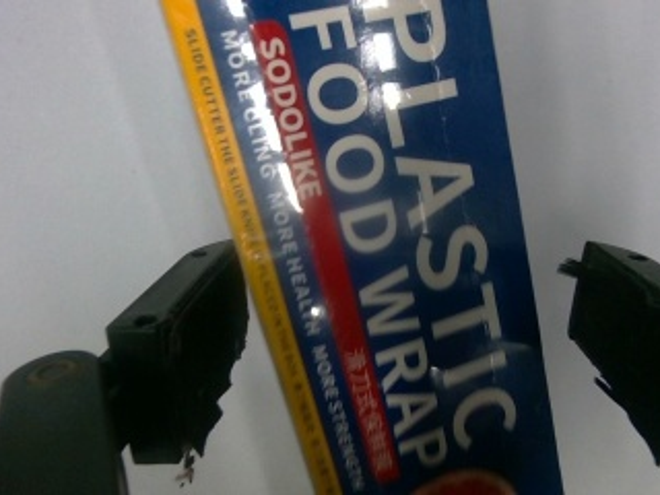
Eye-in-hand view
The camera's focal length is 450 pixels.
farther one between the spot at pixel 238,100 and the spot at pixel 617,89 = The spot at pixel 617,89
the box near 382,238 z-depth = 77 mm
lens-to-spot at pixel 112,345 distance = 64 mm
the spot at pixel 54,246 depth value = 124 mm
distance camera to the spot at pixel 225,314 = 84 mm
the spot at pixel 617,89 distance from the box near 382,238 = 104 mm
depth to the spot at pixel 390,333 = 81 mm
